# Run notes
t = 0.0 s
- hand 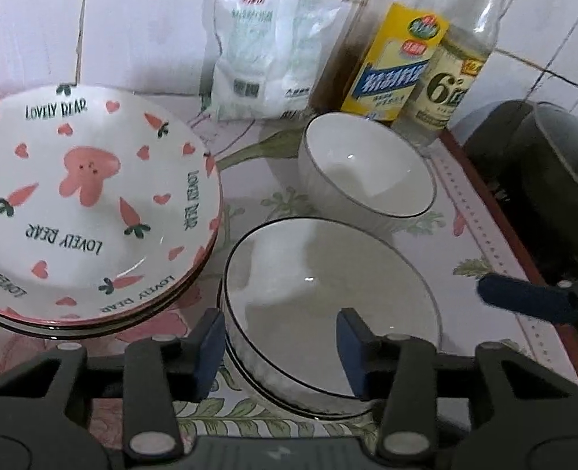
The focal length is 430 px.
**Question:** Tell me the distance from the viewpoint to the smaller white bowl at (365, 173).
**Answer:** It's roughly 15.4 inches from the lens.

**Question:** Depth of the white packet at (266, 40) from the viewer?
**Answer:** 13.7 inches, roughly.

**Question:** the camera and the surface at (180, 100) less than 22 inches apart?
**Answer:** yes

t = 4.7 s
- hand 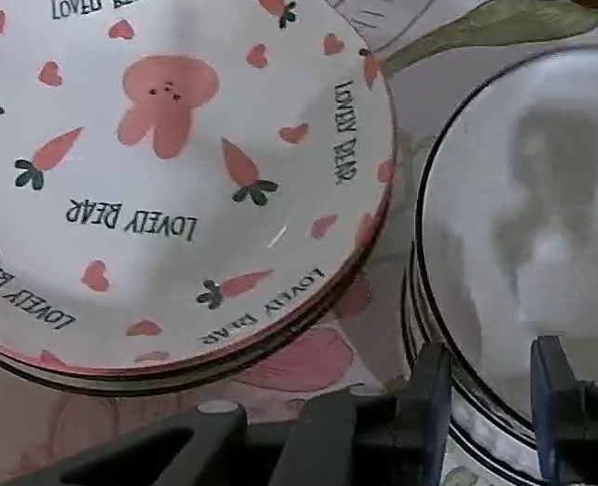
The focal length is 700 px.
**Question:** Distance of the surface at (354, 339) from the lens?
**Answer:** Looks like 10.3 inches.

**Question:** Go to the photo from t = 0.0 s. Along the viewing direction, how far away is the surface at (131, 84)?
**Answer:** I'd say 15.2 inches.

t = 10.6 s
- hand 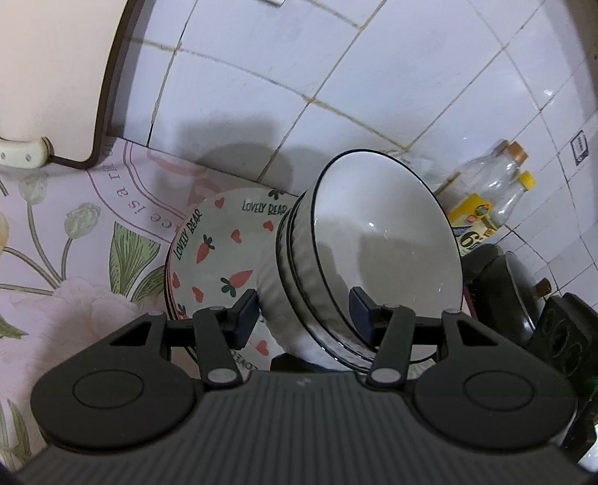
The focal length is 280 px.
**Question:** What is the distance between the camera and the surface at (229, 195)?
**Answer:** Somewhere near 9.6 inches.

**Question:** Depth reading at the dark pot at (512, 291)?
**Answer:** I'd say 16.8 inches.

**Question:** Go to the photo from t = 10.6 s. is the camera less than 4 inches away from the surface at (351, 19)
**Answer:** no

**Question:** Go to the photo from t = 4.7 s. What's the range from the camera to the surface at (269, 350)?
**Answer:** Approximately 8.7 inches.

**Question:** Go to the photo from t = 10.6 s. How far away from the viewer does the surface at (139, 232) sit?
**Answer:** Looks like 8.8 inches.

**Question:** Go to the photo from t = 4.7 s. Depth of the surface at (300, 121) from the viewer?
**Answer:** Somewhere near 11.3 inches.

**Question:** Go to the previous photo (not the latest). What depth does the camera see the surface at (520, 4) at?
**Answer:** Estimated at 14.7 inches.

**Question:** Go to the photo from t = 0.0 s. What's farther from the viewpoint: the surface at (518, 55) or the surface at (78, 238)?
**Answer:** The surface at (518, 55) is the more distant one.

